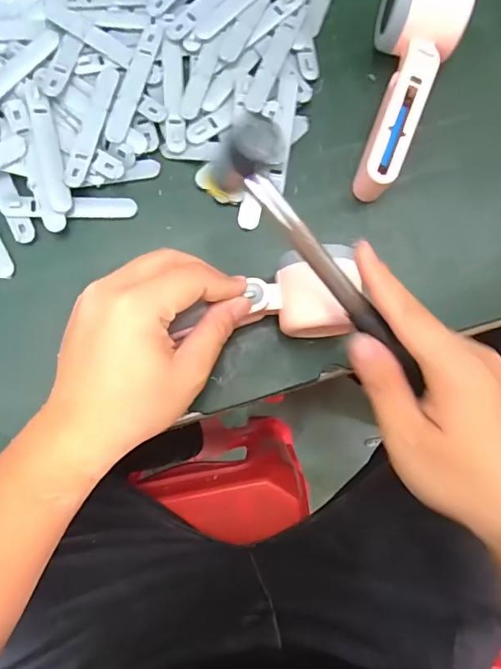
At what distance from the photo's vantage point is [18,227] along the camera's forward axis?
14.19 inches

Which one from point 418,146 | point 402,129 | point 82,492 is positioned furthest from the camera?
point 418,146

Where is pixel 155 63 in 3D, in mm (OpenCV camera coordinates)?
(-71, -199, 382)

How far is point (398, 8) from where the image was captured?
36.6cm

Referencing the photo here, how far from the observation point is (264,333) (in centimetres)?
36.2

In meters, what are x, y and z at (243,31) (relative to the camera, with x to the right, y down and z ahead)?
(-0.005, -0.223, 0.387)

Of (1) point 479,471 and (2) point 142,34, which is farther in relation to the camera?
(2) point 142,34

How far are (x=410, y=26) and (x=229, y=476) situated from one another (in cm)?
47.7

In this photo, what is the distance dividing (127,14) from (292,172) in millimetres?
168

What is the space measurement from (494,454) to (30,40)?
418mm

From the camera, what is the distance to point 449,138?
1.319 feet

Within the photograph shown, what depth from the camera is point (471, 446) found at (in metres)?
0.24

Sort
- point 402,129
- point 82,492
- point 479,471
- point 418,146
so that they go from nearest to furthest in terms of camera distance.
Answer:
point 479,471
point 82,492
point 402,129
point 418,146

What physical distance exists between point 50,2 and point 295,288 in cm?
28.3

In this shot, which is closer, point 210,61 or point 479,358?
point 479,358

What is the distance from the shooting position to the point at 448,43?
37.3 cm

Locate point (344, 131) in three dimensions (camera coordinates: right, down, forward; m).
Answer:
(0.074, -0.157, 0.397)

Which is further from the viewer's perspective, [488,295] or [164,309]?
[488,295]

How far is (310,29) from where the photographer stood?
40.0 centimetres

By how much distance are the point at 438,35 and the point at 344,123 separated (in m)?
0.08

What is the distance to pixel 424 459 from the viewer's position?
24.8 centimetres

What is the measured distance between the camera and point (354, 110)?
0.40 metres

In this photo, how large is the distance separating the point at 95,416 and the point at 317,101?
0.30 m
